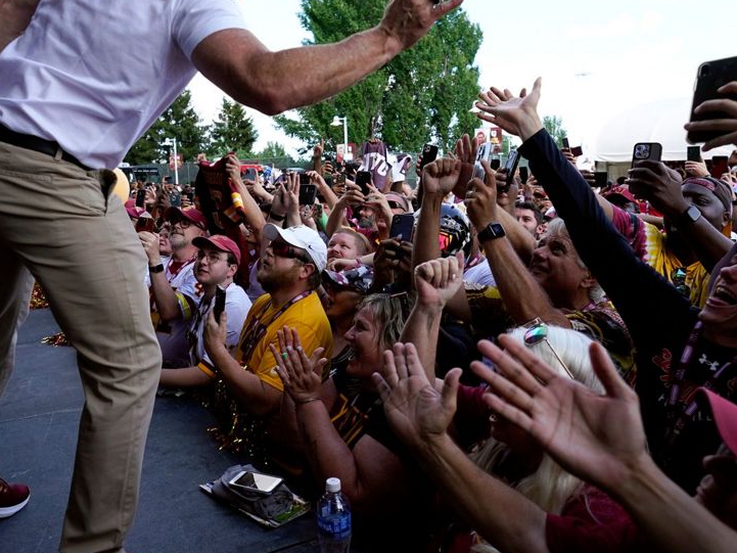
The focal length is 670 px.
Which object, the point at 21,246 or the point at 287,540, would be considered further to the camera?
the point at 287,540

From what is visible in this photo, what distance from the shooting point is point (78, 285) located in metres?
1.57

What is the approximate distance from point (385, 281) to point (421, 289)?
1340 millimetres

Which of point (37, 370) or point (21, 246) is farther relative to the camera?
point (37, 370)

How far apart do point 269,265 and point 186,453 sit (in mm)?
908

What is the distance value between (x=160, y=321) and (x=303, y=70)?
137 inches

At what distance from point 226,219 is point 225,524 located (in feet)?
9.74

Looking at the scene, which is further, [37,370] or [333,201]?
[333,201]

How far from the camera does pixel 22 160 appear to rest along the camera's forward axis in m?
1.52

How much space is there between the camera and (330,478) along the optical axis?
197 centimetres

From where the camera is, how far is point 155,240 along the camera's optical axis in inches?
159

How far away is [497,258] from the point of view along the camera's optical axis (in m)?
2.52

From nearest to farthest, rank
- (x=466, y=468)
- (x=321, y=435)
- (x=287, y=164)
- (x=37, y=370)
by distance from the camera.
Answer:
(x=466, y=468), (x=321, y=435), (x=37, y=370), (x=287, y=164)

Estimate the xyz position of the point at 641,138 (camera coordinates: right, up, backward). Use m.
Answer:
(10.59, 5.48, -27.32)

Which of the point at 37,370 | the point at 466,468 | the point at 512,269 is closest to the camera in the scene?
the point at 466,468

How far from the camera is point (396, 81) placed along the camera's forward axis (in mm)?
32937

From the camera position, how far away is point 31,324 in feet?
17.5

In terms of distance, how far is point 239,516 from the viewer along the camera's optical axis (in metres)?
2.25

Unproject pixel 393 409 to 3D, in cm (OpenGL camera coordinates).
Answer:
(5, -27, -144)

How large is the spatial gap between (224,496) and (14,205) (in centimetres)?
126

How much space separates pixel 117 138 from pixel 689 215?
206 centimetres

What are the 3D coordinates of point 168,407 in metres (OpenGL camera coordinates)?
(-1.01, -0.66, -3.35)

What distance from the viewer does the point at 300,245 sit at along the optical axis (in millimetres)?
3116
